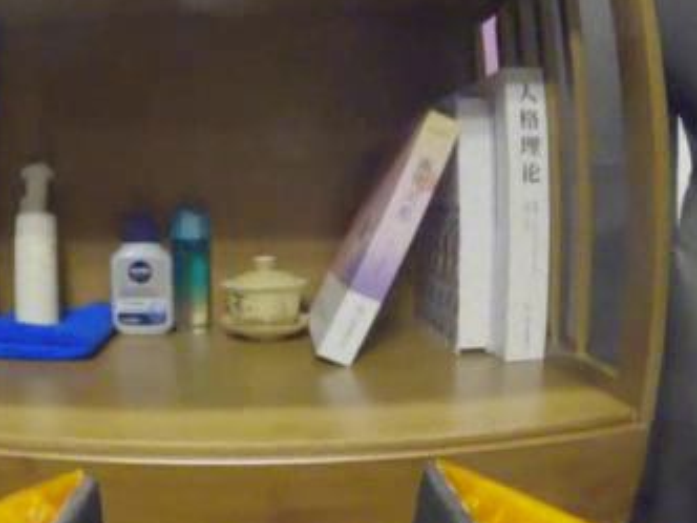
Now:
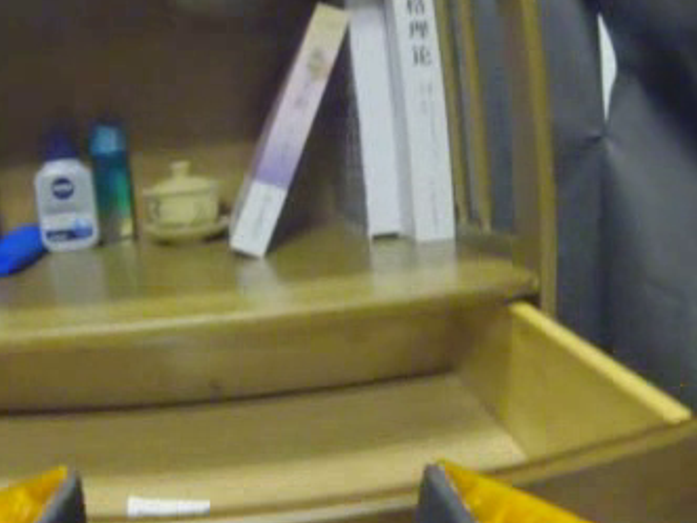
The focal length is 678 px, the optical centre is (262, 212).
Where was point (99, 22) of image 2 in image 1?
[192, 98]
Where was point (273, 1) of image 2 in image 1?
[371, 91]
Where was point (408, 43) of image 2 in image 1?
[518, 158]
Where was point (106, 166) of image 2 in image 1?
[186, 252]
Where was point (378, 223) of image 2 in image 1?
[467, 338]
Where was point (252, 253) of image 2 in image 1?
[338, 361]
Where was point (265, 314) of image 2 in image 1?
[342, 437]
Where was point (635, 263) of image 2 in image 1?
[695, 373]
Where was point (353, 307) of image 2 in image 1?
[433, 437]
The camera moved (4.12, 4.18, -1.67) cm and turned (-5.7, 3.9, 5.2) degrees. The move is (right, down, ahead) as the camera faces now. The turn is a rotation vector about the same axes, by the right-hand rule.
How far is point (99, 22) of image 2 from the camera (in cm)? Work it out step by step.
In image 1: (192, 98)
Lens distortion: too large to triangulate
Depth ~ 70.4 cm
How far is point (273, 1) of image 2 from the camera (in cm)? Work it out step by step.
In image 1: (371, 91)
Lens distortion: too large to triangulate
Depth ~ 72.2 cm
